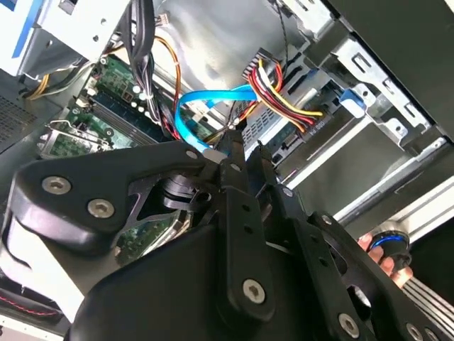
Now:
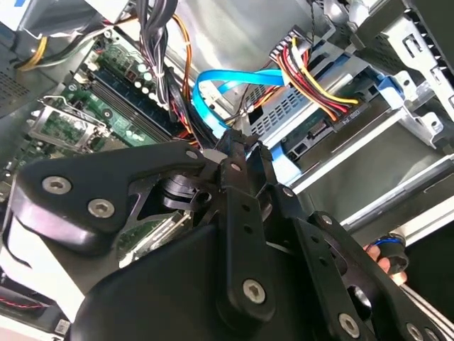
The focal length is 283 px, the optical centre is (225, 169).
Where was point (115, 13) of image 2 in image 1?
[97, 55]
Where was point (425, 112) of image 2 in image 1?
[388, 118]
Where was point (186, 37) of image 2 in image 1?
[174, 58]
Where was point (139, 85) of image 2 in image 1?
[135, 105]
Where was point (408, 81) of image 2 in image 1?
[366, 92]
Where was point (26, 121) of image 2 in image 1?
[36, 145]
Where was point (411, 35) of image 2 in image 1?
[359, 53]
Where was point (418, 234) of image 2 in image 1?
[422, 230]
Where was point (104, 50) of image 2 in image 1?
[101, 75]
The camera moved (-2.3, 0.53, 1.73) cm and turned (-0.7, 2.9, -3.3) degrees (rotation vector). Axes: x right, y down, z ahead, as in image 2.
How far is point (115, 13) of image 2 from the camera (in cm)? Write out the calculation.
Match in image 1: (97, 55)
Lens distortion: small
Without the rotation = (97, 55) rotated by (0.7, -2.9, 3.3) degrees = (86, 40)
Parallax in x = 86 - 115 = -29 px
Pixels from centre = 86 - 225 = -139 px
Depth = (focal length * move right - pixels from centre * move ahead) / parallax = (283 * (-2.3) - (-139) * 1.73) / (-29) = (-650.9 - (-240.47)) / (-29) = -410.43 / (-29) = 14.2 cm
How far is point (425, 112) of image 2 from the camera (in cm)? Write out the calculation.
Match in image 1: (388, 118)
Lens distortion: small
Without the rotation = (388, 118) rotated by (0.7, -2.9, 3.3) degrees = (372, 125)
Parallax in x = 372 - 425 = -53 px
Pixels from centre = 372 - 225 = 147 px
Depth = (focal length * move right - pixels from centre * move ahead) / parallax = (283 * (-2.3) - 147 * 1.73) / (-53) = (-650.9 - 254.31) / (-53) = -905.21 / (-53) = 17.1 cm
